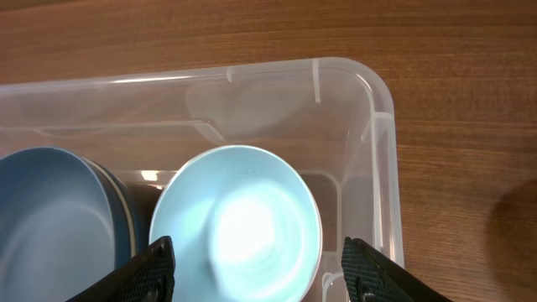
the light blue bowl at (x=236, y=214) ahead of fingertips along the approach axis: 11.5 centimetres
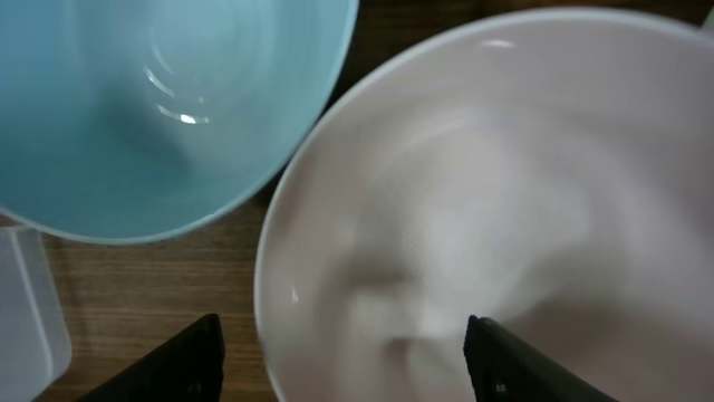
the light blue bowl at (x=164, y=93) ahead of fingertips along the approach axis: 5.7 centimetres
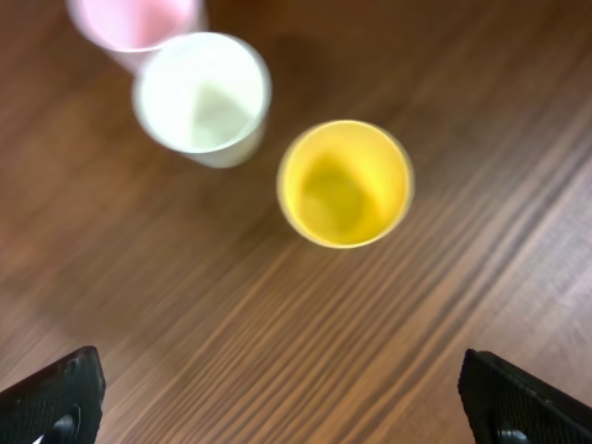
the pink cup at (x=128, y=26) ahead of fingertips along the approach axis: 26.3 centimetres
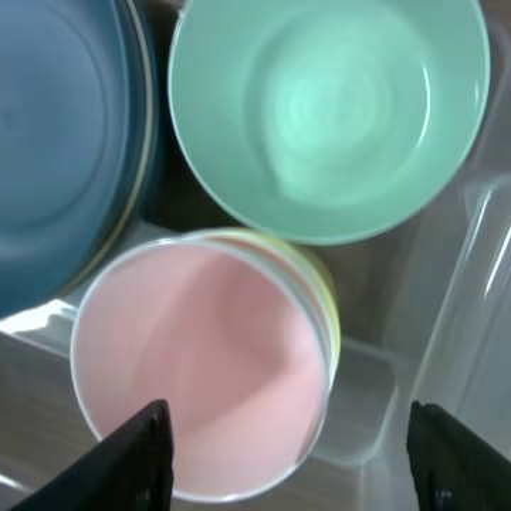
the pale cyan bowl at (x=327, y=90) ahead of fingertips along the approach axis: 15.9 centimetres
